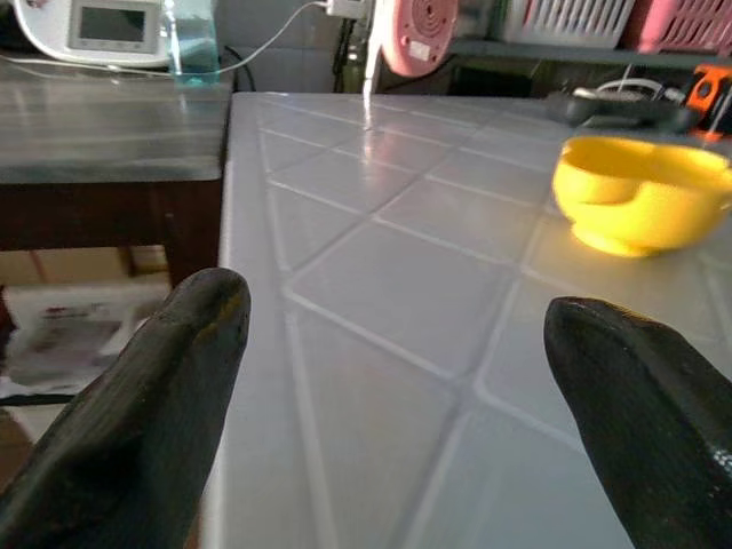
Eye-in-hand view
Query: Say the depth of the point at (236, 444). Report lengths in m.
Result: That's 0.155m.
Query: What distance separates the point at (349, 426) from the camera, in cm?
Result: About 16.6cm.
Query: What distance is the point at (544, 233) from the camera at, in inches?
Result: That's 12.6in.
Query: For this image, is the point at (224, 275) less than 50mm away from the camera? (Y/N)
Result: N.
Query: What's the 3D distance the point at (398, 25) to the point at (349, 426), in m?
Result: It's about 0.593m.
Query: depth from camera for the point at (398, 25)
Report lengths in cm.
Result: Estimated at 61.6cm.
